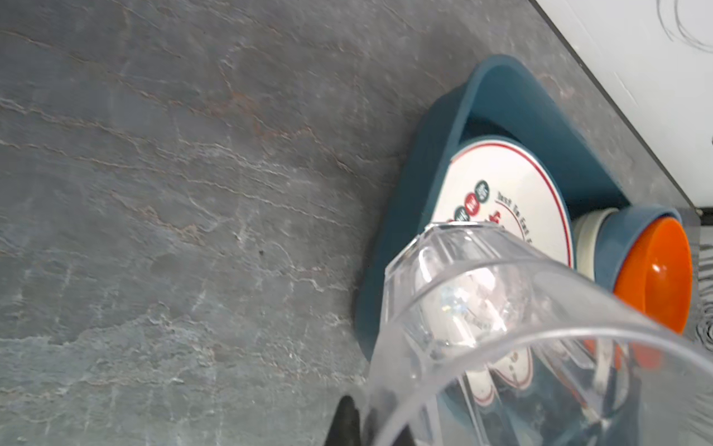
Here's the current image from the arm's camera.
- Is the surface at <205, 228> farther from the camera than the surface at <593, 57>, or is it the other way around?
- the surface at <593, 57>
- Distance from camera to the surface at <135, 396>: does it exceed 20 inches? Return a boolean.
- false
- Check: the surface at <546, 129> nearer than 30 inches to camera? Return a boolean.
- true
